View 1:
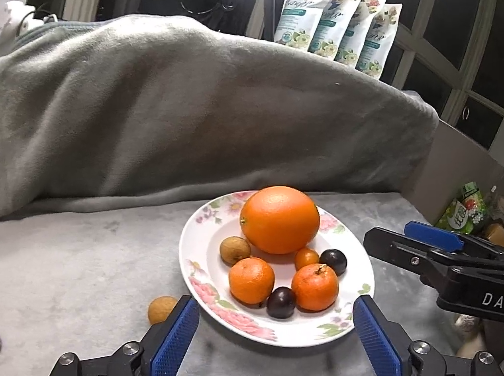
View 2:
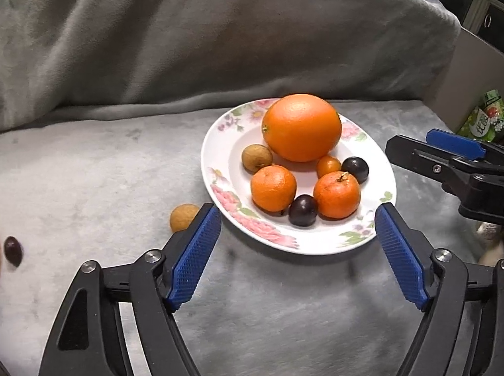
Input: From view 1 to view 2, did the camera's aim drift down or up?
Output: down
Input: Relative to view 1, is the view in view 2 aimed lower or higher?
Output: lower
